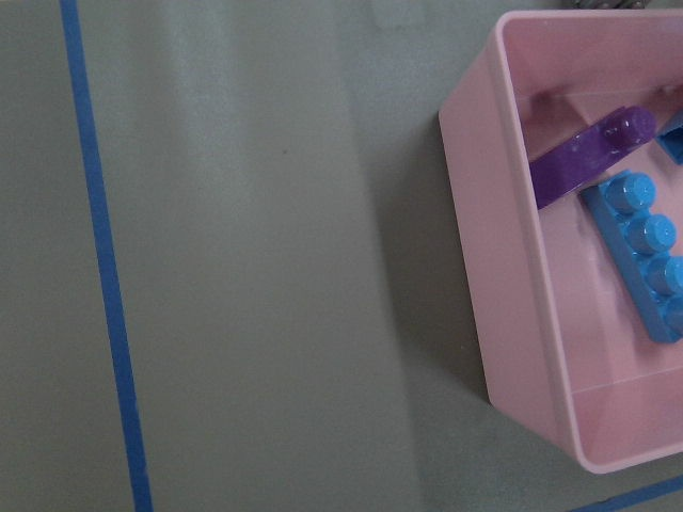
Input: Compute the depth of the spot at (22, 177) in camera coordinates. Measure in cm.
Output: 29.8 cm.
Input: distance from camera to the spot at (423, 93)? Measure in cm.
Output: That's 35.8 cm.
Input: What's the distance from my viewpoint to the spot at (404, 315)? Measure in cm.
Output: Estimated at 33.9 cm.
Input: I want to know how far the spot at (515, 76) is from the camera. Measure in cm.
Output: Approximately 33.6 cm.
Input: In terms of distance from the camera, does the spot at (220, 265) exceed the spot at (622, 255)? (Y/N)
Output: N
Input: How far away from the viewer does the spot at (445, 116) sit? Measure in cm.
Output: Looks like 34.5 cm.
